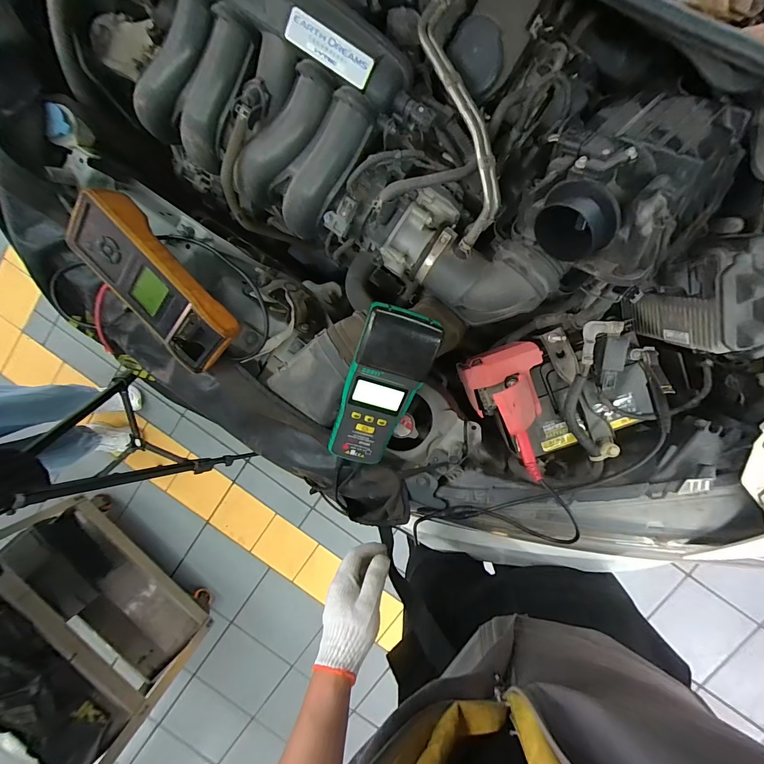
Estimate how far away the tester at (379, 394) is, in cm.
46.8
